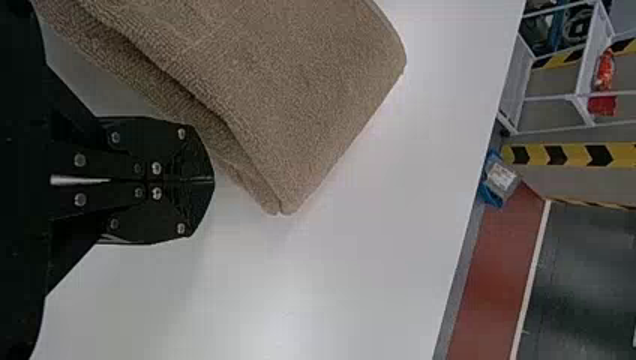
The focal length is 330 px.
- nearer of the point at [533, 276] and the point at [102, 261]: The point at [102, 261]
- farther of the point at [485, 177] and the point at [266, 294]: The point at [485, 177]
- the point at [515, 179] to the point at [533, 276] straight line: 110 cm
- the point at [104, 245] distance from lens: 20 cm
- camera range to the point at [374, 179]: 32 cm
